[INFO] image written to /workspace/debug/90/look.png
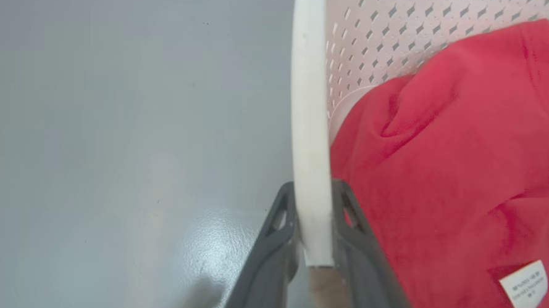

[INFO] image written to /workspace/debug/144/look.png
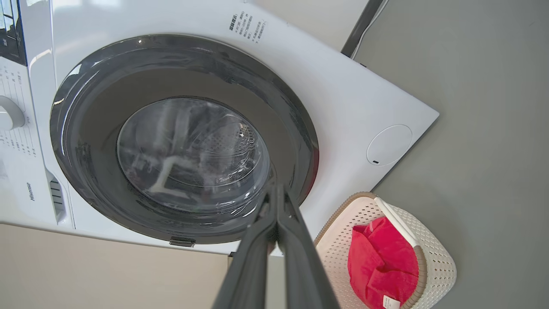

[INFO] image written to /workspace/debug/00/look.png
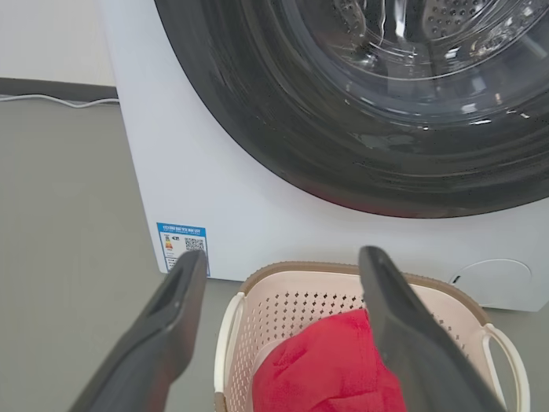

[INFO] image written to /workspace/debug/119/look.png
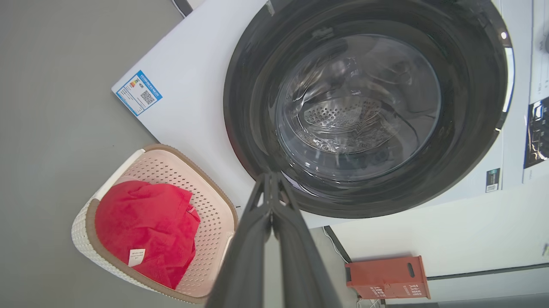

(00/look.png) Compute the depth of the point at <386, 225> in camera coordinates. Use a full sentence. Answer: The point at <386, 225> sits 0.492m from the camera.
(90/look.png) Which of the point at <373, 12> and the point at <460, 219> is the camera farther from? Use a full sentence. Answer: Between the point at <373, 12> and the point at <460, 219>, the one lying at greater depth is the point at <373, 12>.
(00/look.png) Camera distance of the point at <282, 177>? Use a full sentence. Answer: The camera is separated from the point at <282, 177> by 0.417m.
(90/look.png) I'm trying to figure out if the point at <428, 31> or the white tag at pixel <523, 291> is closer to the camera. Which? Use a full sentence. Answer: Of the point at <428, 31> and the white tag at pixel <523, 291>, the lower depth value goes to the white tag at pixel <523, 291>.
